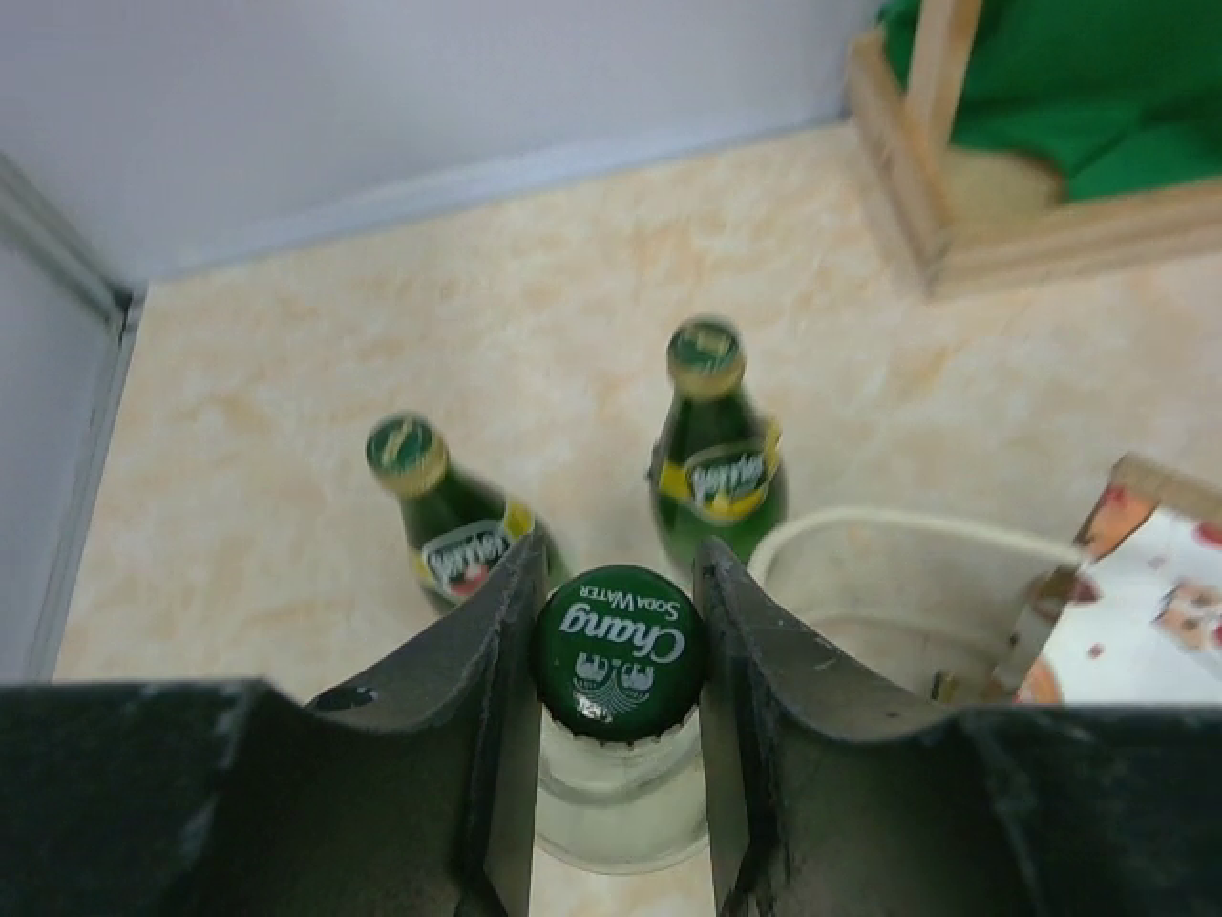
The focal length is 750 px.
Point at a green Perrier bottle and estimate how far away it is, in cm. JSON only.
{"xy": [715, 476], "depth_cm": 30.9}
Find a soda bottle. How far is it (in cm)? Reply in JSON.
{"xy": [617, 644], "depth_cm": 9.2}
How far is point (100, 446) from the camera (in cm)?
55.4
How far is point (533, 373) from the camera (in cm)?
51.1
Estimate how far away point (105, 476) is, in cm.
52.5
